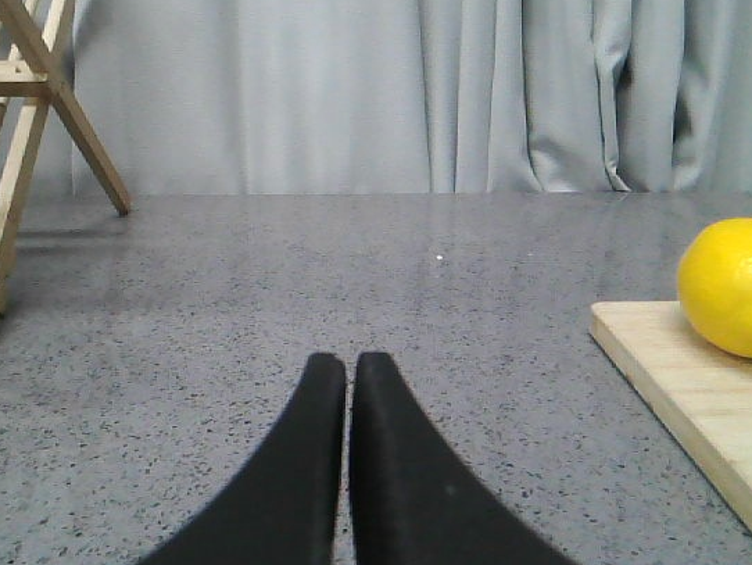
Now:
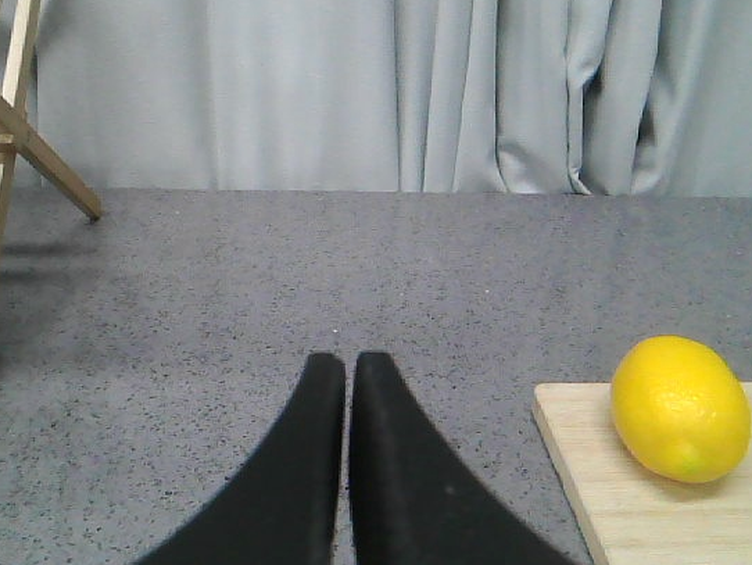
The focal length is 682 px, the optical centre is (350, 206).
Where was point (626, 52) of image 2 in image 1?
[653, 36]
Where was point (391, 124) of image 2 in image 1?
[421, 122]
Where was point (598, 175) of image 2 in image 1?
[637, 170]
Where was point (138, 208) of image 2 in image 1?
[167, 207]
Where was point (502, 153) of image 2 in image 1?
[535, 152]
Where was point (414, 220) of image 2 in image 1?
[448, 210]
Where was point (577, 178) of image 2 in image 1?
[615, 172]
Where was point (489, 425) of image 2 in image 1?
[543, 345]
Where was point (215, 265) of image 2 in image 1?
[245, 242]
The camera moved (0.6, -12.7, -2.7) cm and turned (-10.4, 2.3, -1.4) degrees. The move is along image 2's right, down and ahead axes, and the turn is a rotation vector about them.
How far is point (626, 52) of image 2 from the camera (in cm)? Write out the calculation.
Match in image 1: (653, 36)
Lens distortion: small
With the camera's turn undone = (653, 36) rotated by (10.4, -2.3, 1.4) degrees = (644, -91)
Shift in y = -91 − 52 = -143 px
Pixels from centre = -91 − 206 = -297 px
Depth = (focal length × move down − pixels from centre × move ahead) ÷ shift = (682 × (-12.7) − (-297) × (-2.7)) ÷ (-143) = (-8661.4 − 801.9) ÷ (-143) = -9463.3 ÷ (-143) = 66.2 cm
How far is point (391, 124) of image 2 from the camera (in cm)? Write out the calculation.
Match in image 1: (421, 122)
Lens distortion: small
With the camera's turn undone = (421, 122) rotated by (10.4, -2.3, 1.4) degrees = (399, -6)
Shift in y = -6 − 124 = -130 px
Pixels from centre = -6 − 206 = -212 px
Depth = (focal length × move down − pixels from centre × move ahead) ÷ shift = (682 × (-12.7) − (-212) × (-2.7)) ÷ (-130) = (-8661.4 − 572.4) ÷ (-130) = -9233.8 ÷ (-130) = 71.0 cm
